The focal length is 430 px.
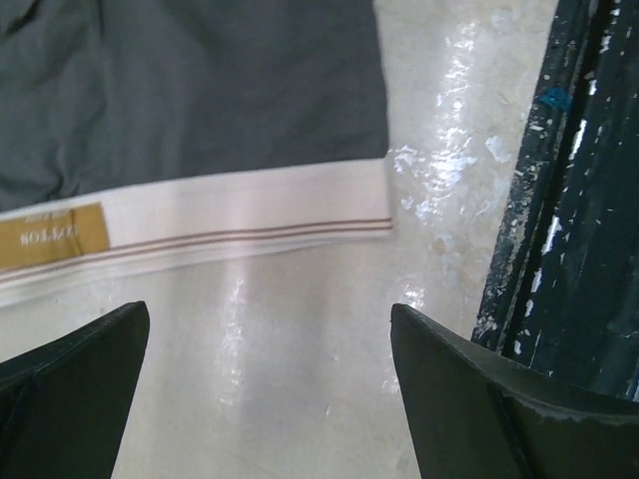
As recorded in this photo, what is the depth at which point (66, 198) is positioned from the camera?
20.1cm

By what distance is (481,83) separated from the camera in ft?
0.674

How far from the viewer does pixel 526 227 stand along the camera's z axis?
21.6cm

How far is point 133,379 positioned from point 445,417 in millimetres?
92

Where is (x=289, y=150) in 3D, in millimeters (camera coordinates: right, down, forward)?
(-15, -42, 204)

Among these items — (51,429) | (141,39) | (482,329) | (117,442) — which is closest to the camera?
(51,429)

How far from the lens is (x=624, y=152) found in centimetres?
20.9

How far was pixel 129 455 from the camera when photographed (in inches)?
8.67

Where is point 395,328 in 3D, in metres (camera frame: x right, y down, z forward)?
(0.024, 0.029, 0.141)

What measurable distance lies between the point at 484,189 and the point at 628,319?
0.312 ft

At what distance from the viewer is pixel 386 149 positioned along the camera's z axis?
0.207 m

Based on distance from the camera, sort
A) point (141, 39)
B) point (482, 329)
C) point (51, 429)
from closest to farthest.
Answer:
point (51, 429) < point (141, 39) < point (482, 329)

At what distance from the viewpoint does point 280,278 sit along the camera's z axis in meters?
0.212

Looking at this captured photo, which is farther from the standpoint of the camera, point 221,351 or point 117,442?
point 221,351

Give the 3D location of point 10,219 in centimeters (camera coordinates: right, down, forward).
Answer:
(-15.2, -1.0, 20.0)

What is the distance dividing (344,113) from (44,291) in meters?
0.173

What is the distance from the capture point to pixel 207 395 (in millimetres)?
218

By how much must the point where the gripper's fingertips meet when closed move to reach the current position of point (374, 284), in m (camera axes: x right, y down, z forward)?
(0.045, -0.003, 0.068)

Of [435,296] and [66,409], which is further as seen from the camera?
[435,296]

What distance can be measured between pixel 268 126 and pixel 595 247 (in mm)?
166

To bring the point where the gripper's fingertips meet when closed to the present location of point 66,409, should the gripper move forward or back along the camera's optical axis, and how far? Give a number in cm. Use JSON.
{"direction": "back", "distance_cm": 5.8}

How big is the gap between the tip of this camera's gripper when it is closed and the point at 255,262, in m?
0.066

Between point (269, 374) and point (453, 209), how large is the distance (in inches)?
4.85

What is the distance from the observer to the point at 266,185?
0.676ft

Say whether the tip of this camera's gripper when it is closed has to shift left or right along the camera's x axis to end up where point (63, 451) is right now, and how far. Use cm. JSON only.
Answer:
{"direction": "left", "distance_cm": 3.7}

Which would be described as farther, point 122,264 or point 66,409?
point 122,264

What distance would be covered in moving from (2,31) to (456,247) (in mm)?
239
